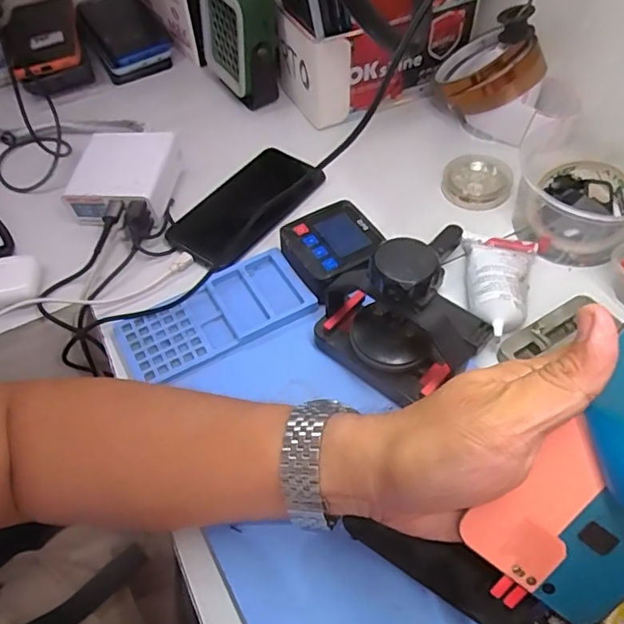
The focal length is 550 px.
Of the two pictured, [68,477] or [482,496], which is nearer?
[482,496]

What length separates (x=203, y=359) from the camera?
0.408 m

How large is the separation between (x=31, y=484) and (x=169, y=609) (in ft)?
0.868

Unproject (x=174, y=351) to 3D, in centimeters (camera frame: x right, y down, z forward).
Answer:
(-10.5, 3.1, 41.1)

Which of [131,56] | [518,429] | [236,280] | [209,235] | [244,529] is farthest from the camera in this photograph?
[131,56]

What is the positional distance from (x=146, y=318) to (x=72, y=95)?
38.6 cm

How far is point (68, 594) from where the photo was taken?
469 millimetres

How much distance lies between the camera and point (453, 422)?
224 mm

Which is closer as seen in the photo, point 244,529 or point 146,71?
point 244,529

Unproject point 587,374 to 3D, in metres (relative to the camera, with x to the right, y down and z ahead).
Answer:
(0.106, 0.024, 0.214)

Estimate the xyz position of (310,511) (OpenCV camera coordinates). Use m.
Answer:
(-0.001, 0.103, 0.275)

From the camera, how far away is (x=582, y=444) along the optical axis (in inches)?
9.17

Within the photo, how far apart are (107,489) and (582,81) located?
535 mm

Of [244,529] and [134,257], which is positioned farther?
[134,257]

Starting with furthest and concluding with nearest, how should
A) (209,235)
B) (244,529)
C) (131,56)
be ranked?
(131,56) > (209,235) > (244,529)

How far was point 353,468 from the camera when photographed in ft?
0.830

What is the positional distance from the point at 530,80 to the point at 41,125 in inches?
20.35

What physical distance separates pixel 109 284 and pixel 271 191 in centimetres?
18.9

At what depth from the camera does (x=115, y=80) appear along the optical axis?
680 mm

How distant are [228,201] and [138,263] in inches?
4.55

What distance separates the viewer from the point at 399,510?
25.1 centimetres

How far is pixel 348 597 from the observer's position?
305mm

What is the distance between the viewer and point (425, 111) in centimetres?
60.8
